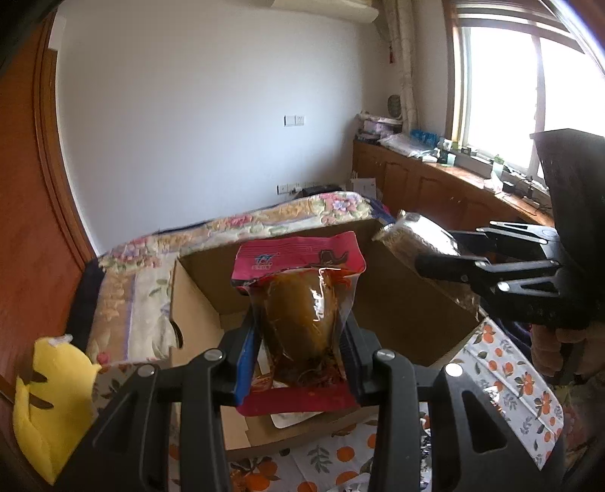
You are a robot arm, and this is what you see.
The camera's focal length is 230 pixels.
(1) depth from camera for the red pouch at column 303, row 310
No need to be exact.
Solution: 96 millimetres
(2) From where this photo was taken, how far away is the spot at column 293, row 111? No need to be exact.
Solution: 1630 millimetres
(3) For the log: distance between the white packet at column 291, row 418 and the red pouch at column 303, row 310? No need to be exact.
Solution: 201 millimetres
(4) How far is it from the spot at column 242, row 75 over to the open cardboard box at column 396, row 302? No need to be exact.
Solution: 1773 millimetres
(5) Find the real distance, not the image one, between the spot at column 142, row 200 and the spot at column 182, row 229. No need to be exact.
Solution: 834 millimetres
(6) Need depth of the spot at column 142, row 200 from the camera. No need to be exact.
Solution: 1501 millimetres
